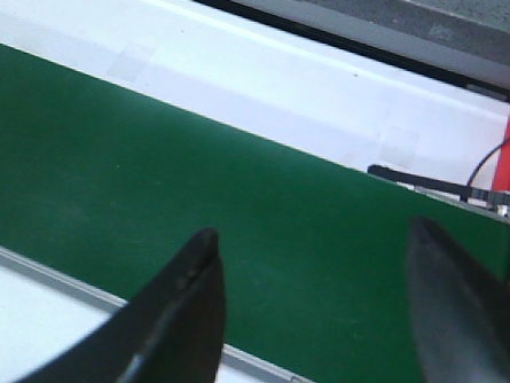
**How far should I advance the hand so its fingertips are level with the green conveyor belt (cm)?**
27.3 cm

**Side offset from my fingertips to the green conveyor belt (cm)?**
17.3 cm left

